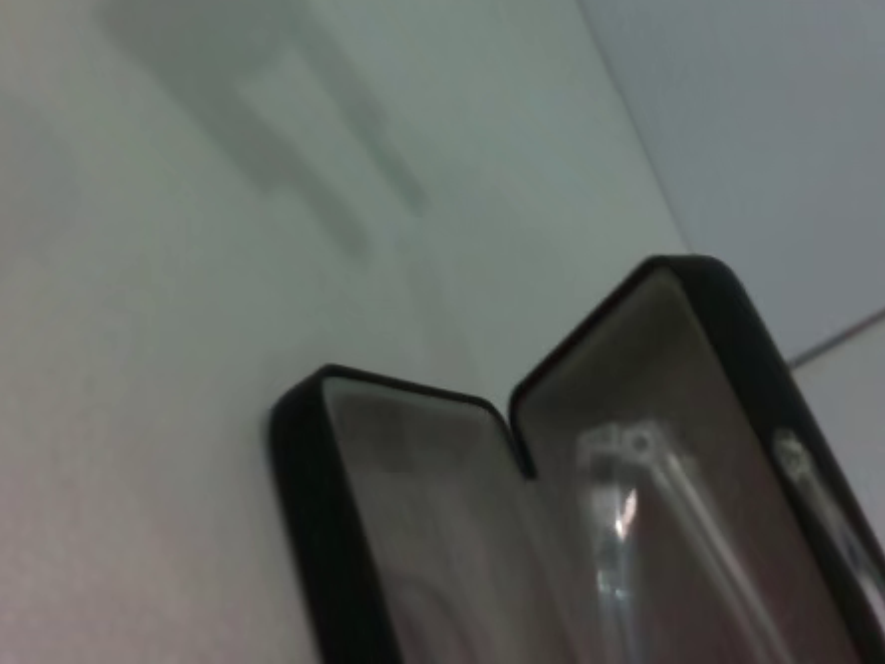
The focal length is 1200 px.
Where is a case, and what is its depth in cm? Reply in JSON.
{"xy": [656, 513], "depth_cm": 22.9}
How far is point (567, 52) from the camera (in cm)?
54.1
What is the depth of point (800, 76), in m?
0.506
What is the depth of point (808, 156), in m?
0.492
